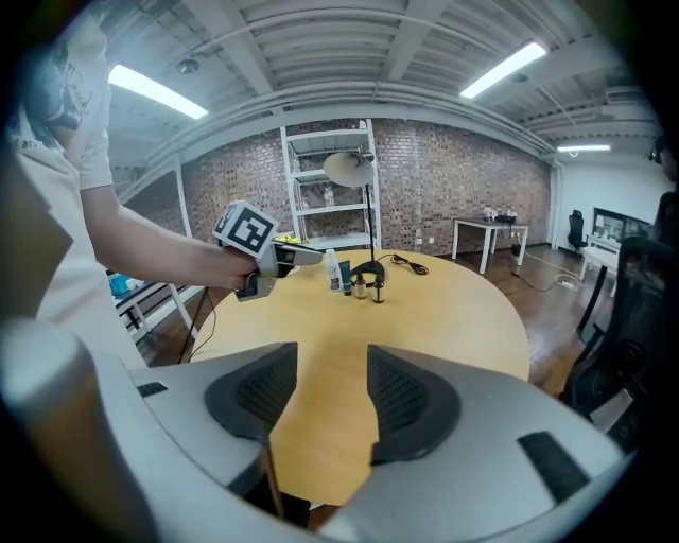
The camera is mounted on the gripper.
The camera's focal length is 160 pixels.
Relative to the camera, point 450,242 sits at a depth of 2.509 m.
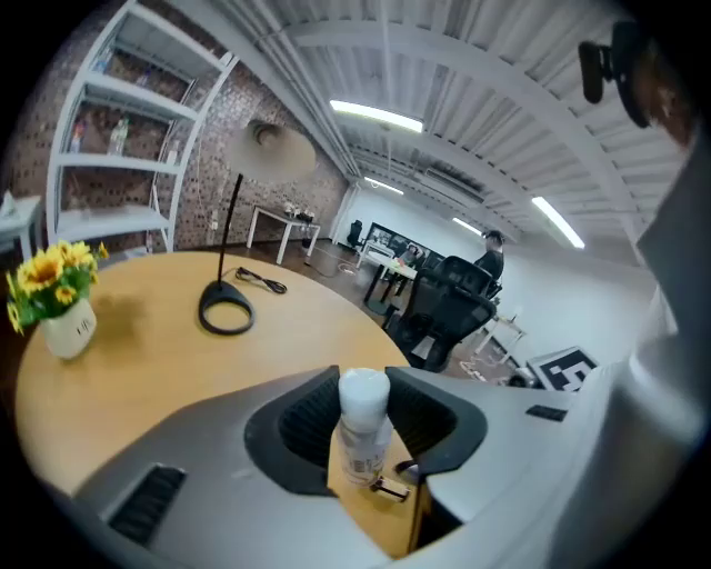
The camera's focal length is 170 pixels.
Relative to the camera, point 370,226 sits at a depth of 5.208 m.
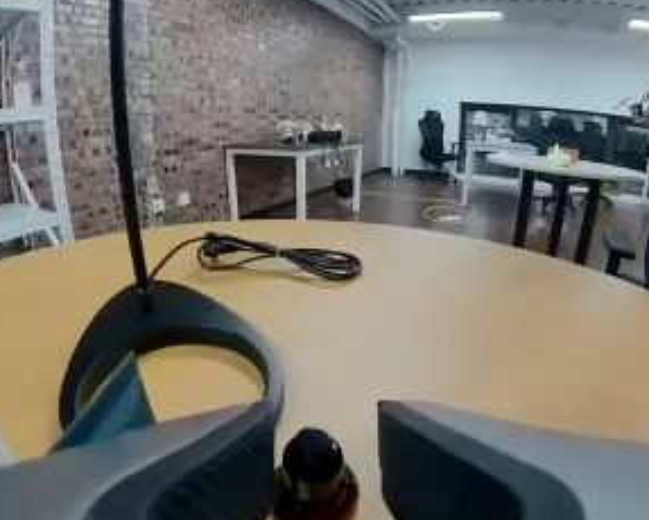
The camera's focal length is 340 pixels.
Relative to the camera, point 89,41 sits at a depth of 1.523 m.
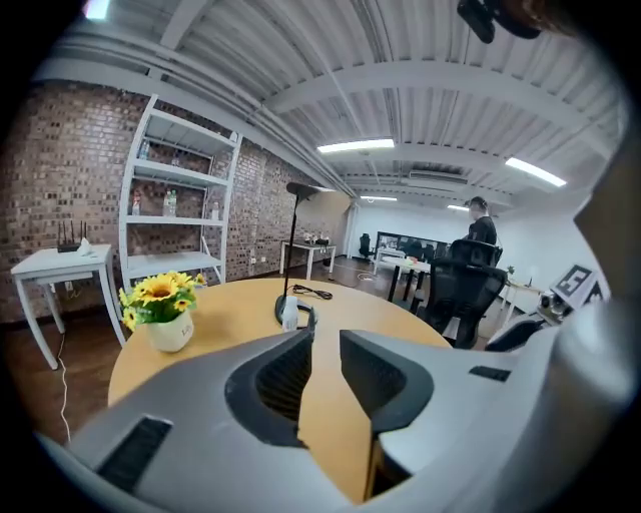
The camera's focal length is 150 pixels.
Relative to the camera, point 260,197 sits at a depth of 2.460 m.
